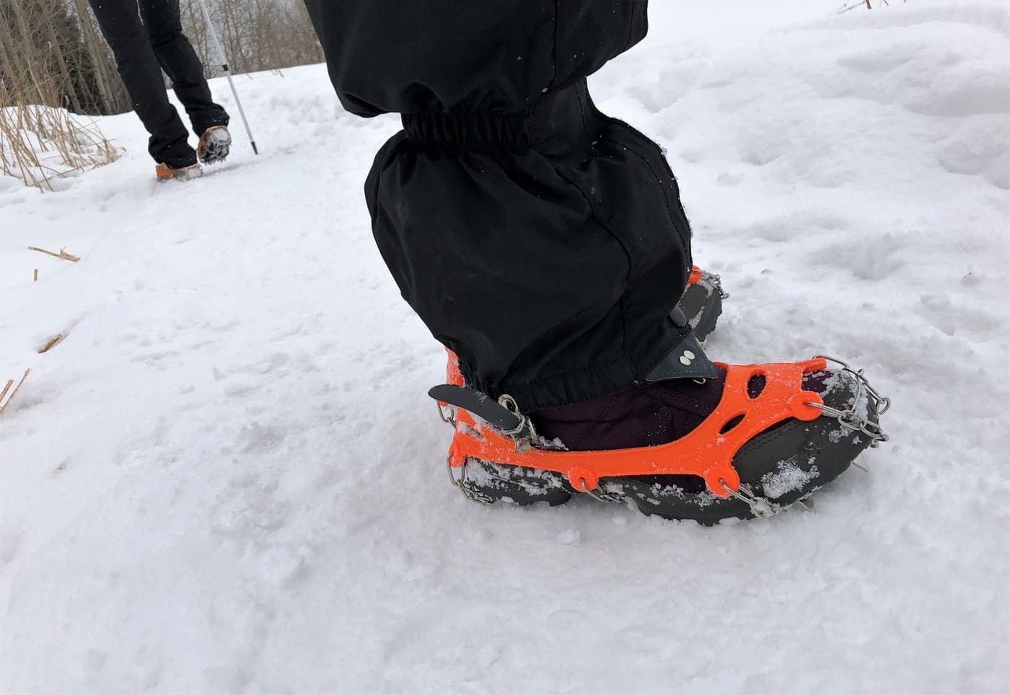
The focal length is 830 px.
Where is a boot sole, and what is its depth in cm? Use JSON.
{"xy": [757, 464], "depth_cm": 52.3}
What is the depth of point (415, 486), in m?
0.635
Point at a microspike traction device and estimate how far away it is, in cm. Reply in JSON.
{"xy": [658, 458], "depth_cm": 54.1}
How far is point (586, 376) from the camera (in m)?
0.548
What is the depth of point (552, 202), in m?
0.497
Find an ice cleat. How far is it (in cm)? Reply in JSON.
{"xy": [692, 467], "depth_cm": 53.5}
